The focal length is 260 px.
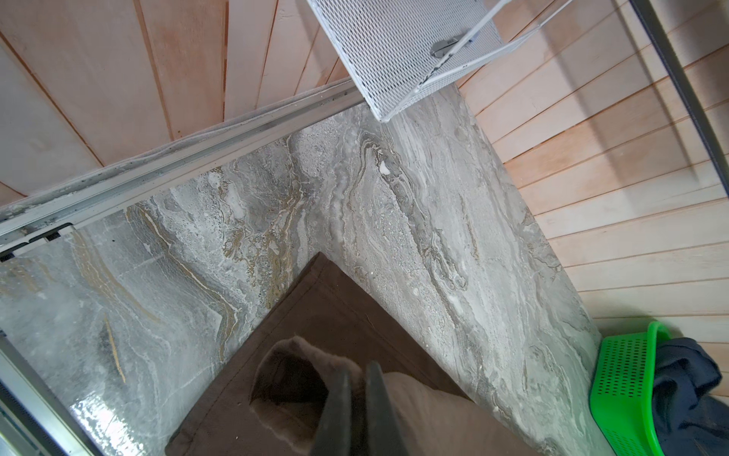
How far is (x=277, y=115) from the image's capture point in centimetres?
36.6

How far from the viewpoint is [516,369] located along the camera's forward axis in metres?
0.434

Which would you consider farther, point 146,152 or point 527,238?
point 527,238

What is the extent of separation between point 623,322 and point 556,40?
0.588m

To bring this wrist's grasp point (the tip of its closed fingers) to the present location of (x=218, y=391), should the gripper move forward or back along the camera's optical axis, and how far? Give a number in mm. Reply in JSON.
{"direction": "forward", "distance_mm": 142}

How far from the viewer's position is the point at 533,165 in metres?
0.545

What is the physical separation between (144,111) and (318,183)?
0.186 meters

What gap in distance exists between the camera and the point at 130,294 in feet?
0.735

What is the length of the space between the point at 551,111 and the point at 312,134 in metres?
0.458

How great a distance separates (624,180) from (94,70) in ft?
2.424

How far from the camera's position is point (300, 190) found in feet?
1.054

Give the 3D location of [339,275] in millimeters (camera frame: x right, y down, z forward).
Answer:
(-21, 46, 316)

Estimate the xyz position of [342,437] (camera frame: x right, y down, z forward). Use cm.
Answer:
(-0.3, 4.7, 6.3)

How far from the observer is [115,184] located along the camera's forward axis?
273mm

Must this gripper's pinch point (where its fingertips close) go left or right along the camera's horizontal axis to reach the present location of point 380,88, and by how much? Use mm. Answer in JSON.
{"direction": "right", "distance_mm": 22}

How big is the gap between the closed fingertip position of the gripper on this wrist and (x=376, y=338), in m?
0.240

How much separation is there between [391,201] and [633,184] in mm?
455

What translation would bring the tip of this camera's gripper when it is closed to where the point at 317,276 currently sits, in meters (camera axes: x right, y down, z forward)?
(-0.046, -0.006, 0.206)

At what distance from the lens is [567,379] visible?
19.57 inches

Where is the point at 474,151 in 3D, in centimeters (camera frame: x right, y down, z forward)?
(24.1, -16.0, 52.2)

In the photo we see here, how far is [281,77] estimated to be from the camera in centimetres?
34.3

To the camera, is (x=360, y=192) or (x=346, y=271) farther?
(x=360, y=192)

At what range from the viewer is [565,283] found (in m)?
0.574

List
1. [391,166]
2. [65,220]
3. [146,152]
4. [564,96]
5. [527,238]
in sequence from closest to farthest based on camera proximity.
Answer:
[65,220] < [146,152] < [391,166] < [564,96] < [527,238]

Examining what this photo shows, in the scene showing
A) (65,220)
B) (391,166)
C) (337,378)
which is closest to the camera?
(337,378)

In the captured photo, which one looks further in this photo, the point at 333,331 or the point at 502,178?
the point at 502,178

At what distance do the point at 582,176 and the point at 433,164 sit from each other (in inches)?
12.32
